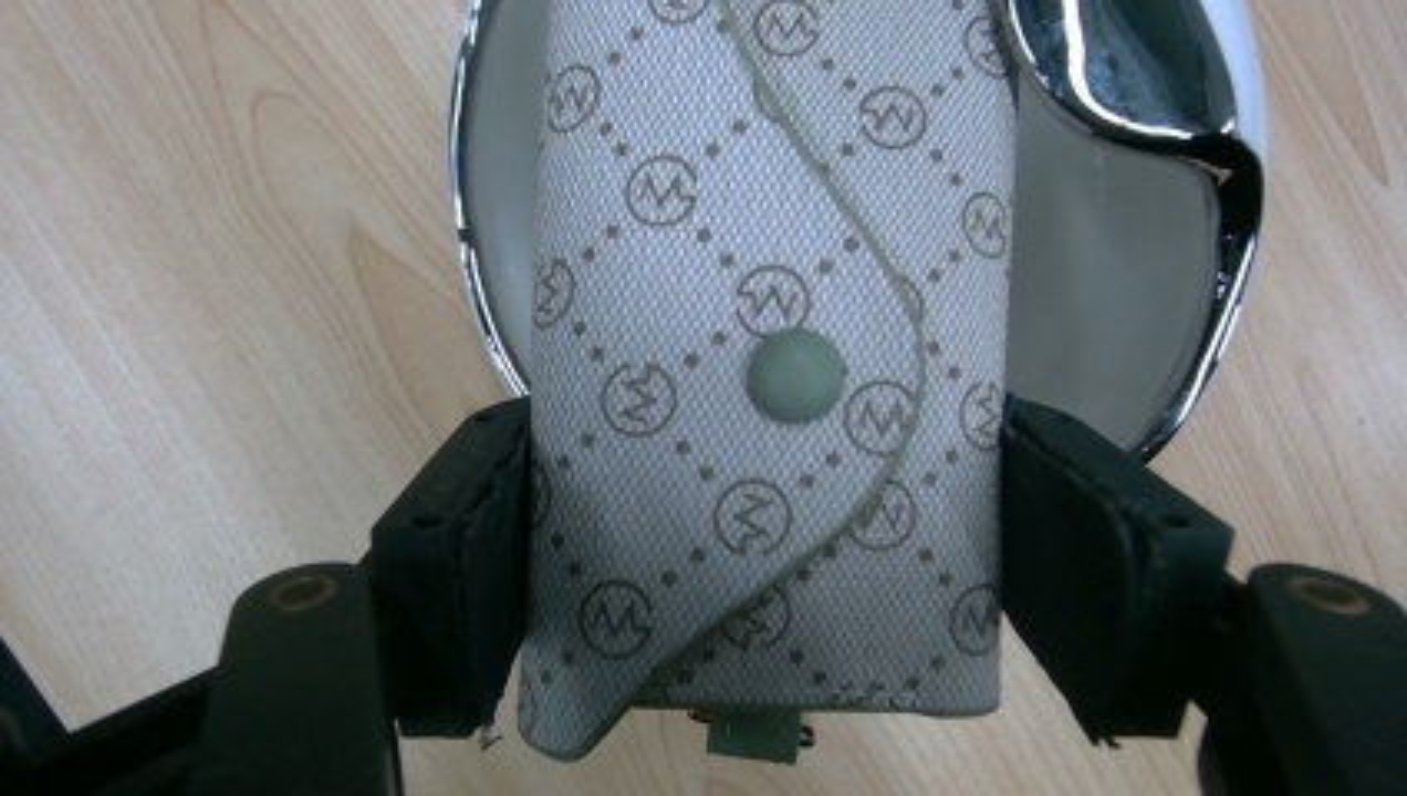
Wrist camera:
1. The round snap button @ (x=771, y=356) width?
1.0cm.
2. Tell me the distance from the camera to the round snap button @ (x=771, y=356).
8.1cm.
